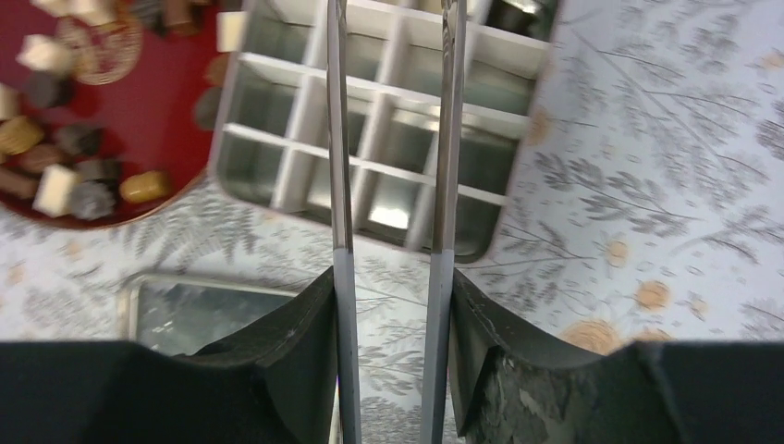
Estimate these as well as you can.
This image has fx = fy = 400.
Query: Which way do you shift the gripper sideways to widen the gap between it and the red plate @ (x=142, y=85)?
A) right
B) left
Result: A
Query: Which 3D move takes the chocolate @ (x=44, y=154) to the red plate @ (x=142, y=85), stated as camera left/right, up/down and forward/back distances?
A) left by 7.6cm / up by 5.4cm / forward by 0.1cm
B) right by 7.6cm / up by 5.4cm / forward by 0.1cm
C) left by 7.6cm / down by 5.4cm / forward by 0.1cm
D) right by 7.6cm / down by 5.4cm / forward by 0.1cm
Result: B
